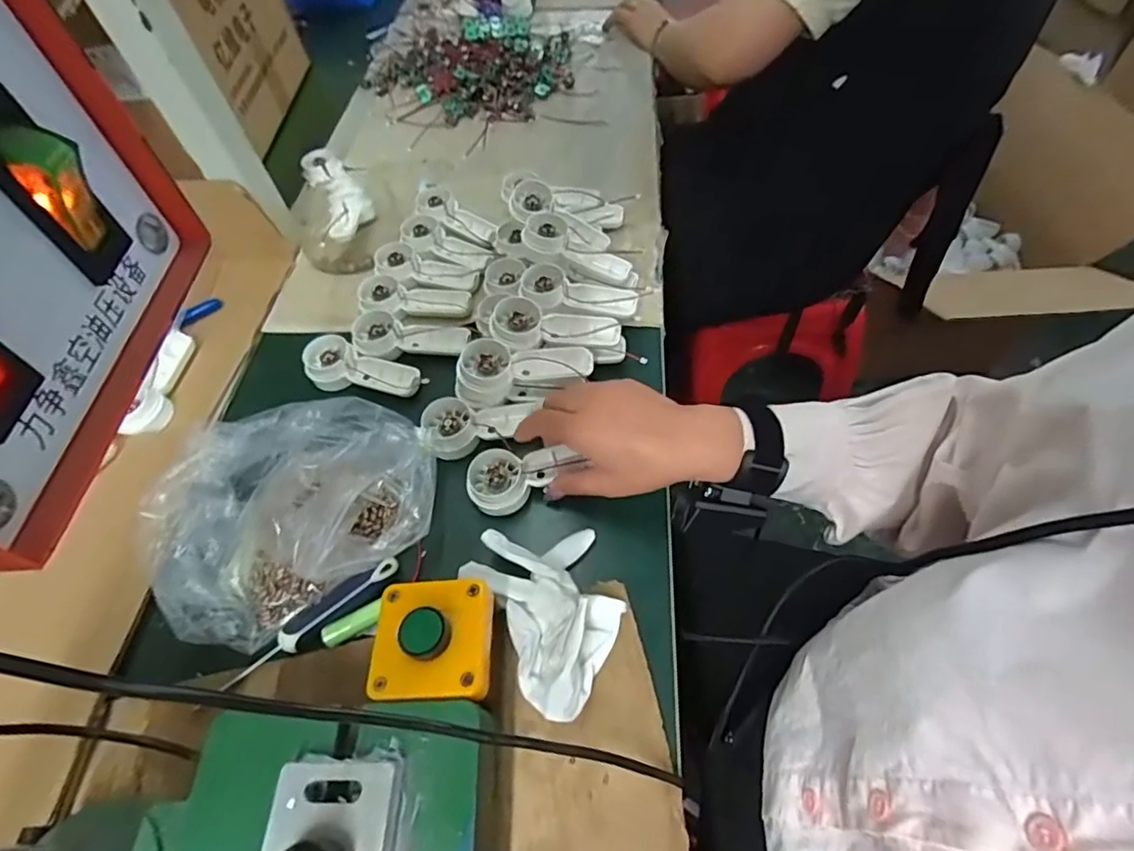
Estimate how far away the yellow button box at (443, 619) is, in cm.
34.7
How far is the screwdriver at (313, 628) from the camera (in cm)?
39.0
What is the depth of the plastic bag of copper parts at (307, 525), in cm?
42.6
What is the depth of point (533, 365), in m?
0.457
